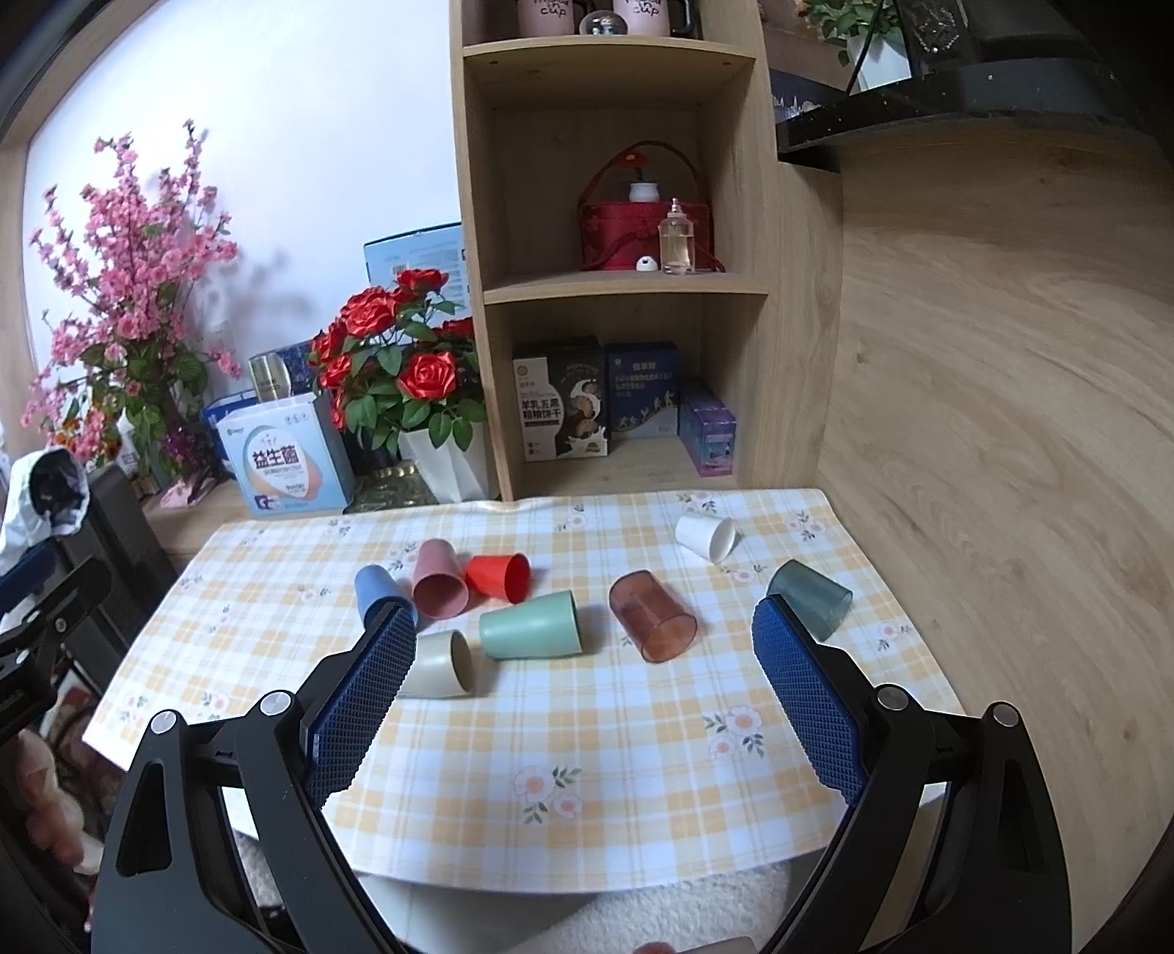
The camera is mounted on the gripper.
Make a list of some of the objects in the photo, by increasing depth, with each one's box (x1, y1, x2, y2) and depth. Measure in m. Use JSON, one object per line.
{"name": "beige cup", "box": [398, 630, 475, 699], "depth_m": 0.411}
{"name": "brown transparent cup", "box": [609, 570, 698, 663], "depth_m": 0.444}
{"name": "green cup", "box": [767, 559, 853, 642], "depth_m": 0.454}
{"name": "green cup", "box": [478, 591, 582, 660], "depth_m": 0.460}
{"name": "blue cup", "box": [354, 564, 419, 628], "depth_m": 0.510}
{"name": "red rose plant", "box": [310, 269, 486, 452], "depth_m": 0.551}
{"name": "red cup", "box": [465, 553, 531, 605], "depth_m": 0.553}
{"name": "pink cup", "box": [413, 539, 470, 619], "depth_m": 0.572}
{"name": "white cup", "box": [675, 513, 737, 564], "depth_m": 0.590}
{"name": "glass perfume bottle", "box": [659, 198, 696, 275], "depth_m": 0.612}
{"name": "red handbag", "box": [578, 140, 725, 272], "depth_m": 0.720}
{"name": "white and blue box", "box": [217, 393, 355, 516], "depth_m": 0.780}
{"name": "white and blue box", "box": [203, 390, 258, 473], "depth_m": 0.915}
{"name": "white and blue box", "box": [607, 342, 679, 440], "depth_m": 0.936}

